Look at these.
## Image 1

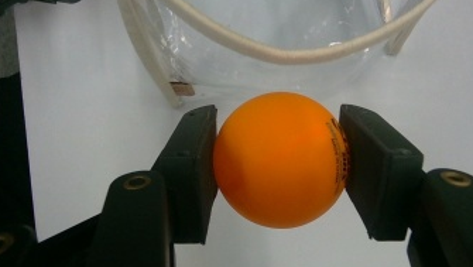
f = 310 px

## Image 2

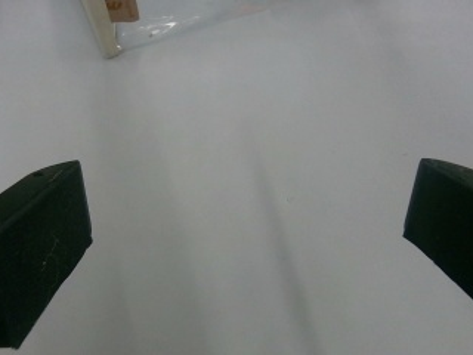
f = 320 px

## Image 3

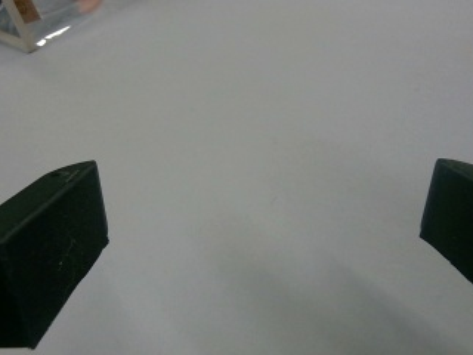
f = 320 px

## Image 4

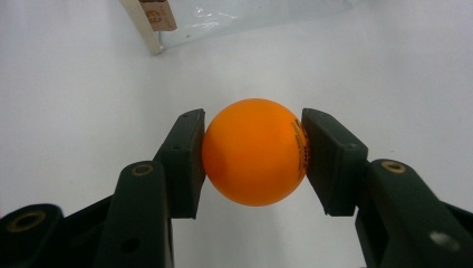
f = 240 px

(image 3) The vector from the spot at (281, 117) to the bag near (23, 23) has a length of 32.3 centimeters.
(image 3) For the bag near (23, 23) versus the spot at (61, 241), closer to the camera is the spot at (61, 241).
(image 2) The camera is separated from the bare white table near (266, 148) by 20.8 centimeters.
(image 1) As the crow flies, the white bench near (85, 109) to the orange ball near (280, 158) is 30.6 centimeters.
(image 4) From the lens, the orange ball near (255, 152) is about 8.5 centimeters away.
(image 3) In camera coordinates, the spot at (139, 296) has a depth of 14.1 centimeters.
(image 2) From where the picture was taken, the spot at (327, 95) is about 21.7 centimeters away.
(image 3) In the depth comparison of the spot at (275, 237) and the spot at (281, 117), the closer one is the spot at (275, 237).
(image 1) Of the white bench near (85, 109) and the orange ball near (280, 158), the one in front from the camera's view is the orange ball.
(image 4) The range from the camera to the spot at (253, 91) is 19.9 centimeters.
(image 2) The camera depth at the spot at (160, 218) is 19.6 centimeters.
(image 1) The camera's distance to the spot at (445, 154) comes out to 28.6 centimeters.
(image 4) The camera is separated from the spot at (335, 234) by 18.4 centimeters.
